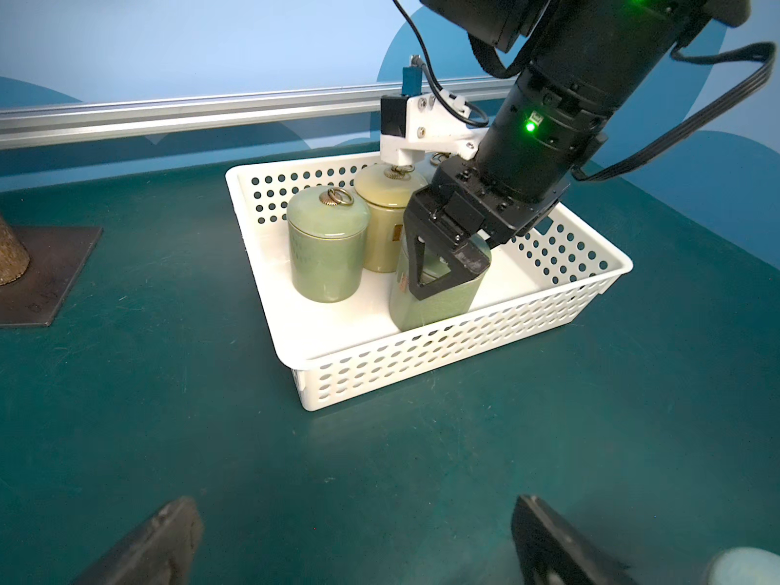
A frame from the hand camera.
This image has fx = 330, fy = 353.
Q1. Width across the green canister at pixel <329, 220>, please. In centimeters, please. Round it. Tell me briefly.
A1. Just about 7cm.

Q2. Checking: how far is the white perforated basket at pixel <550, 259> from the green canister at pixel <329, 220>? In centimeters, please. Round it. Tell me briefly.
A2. roughly 27cm

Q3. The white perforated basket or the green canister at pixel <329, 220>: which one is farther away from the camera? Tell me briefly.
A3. The white perforated basket is more distant.

